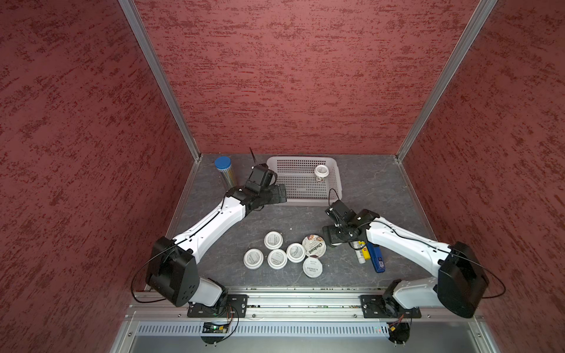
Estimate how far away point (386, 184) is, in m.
1.11
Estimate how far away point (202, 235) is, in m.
0.47
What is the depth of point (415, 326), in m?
0.72
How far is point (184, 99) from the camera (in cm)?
99.8
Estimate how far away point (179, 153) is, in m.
1.09
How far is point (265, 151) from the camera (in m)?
1.27
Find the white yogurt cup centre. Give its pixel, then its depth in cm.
(296, 252), 82.0 cm
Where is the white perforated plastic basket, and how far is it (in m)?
(297, 174), 1.130 m
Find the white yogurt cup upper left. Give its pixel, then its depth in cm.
(272, 240), 84.6 cm
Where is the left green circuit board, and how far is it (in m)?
(207, 326), 0.730 m
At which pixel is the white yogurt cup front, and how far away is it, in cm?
(312, 267), 78.2 cm
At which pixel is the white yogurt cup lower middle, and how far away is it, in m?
(277, 259), 0.800 m
